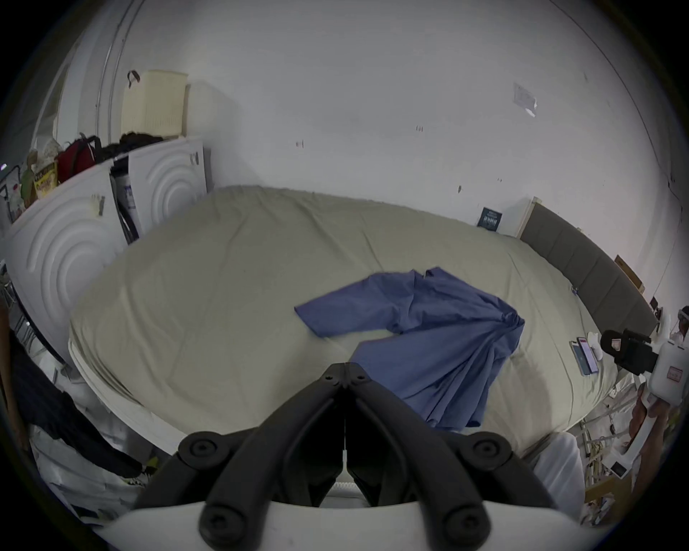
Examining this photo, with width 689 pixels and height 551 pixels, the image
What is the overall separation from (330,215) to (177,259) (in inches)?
21.80

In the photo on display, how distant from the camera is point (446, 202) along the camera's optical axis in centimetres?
112.3

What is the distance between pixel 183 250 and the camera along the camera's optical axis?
465 mm

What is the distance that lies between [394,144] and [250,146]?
84.5cm

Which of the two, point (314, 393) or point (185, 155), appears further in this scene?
point (185, 155)

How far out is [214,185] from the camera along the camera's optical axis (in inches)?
44.69

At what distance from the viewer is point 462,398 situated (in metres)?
0.266

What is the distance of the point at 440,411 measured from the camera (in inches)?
9.80

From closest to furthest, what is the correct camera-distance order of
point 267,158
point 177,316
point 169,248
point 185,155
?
point 177,316, point 169,248, point 185,155, point 267,158

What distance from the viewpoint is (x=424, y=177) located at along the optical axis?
41.21 inches

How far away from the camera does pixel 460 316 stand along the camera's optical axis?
393 millimetres

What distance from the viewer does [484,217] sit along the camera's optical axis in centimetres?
114.1

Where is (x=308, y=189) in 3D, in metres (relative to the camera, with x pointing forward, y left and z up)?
(1.148, 0.220, 0.521)

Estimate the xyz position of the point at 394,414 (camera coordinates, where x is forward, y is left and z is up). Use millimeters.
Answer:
(63, -19, -51)

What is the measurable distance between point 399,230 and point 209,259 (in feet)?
2.148

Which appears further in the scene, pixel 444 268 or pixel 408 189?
pixel 408 189

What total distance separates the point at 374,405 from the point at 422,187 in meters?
1.253

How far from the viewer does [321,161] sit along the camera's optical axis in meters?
1.043

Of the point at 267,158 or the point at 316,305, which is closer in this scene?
the point at 316,305

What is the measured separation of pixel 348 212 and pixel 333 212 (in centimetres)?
6.4

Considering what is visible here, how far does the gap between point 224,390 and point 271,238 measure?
43.3 cm

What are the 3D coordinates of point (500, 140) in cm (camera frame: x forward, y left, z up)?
(82.0, -95.5, 83.4)

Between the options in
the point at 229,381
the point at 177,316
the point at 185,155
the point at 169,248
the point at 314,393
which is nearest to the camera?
the point at 314,393
